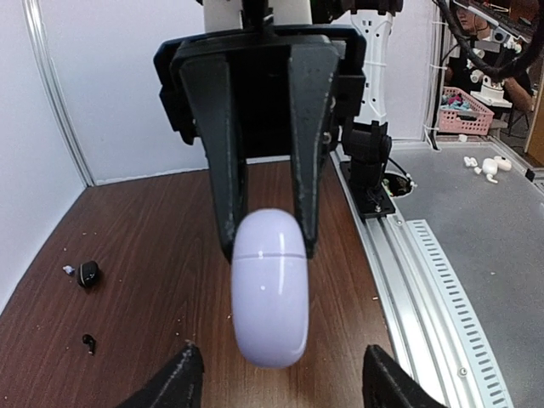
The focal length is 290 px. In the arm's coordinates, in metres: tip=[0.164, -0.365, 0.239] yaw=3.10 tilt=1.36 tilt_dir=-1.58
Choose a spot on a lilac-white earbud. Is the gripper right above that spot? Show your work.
Lilac-white earbud: at (270, 308)
Spot straight below the gripper: (282, 361)
Offset right in the image ≈ 0.002 m
Offset up in the image ≈ -0.005 m (measured in the arm's xy plane; from this camera angle, the point appears above the landing spot)
Image right, in the arm's axes = (cos(yaw), sin(yaw)) = (cos(3.10), sin(3.10)) = (-0.999, 0.042)
Image up, in the arm's axes = (-sin(yaw), cos(yaw)) = (-0.042, -0.999)
Move = offset right × image right + offset up × image up = 0.002 × (-0.999, 0.042) + (-0.005) × (-0.042, -0.999) = (-0.002, 0.005) m
Goal = tip + move = (0.164, -0.365) + (-0.002, 0.005) = (0.162, -0.360) m
Length of the move = √((-0.002)² + 0.005²) = 0.005 m
Lined up (within 0.02 m)? 0.005 < 0.02, so yes
